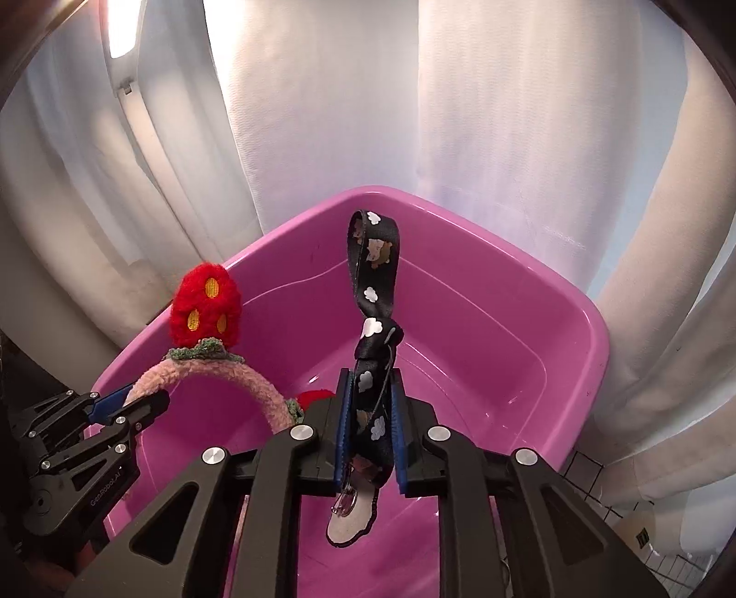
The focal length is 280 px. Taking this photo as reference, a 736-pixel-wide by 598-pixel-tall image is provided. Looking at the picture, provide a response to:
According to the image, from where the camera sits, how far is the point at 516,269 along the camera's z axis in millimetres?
177

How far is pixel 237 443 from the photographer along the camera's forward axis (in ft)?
0.963

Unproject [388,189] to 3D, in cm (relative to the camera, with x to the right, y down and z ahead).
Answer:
(1.6, -11.1, 23.8)

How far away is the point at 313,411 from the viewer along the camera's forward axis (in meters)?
0.090

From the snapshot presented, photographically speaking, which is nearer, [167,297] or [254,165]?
[254,165]

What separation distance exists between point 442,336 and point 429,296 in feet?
0.159

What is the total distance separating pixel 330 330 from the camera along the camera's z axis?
326 mm

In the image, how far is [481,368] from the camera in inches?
10.50

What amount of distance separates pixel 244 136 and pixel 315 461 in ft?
0.744

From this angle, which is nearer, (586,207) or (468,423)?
(586,207)

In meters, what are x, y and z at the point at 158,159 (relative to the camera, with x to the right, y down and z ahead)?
(-0.282, -0.204, 0.256)

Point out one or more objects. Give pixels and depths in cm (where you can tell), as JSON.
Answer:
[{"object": "tub", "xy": [575, 350], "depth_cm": 14.4}, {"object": "flat charm", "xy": [352, 520], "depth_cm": 10.2}, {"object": "black patterned lanyard strap", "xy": [375, 295], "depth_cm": 13.0}, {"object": "headband", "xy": [211, 366]}]

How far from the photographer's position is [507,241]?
0.183 m

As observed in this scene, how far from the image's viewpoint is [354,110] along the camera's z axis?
19.7 cm

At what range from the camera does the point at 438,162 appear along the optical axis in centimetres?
19.3

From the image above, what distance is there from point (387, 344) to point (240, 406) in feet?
0.806

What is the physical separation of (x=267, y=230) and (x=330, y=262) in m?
0.072

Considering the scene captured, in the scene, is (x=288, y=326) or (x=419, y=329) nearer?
(x=288, y=326)
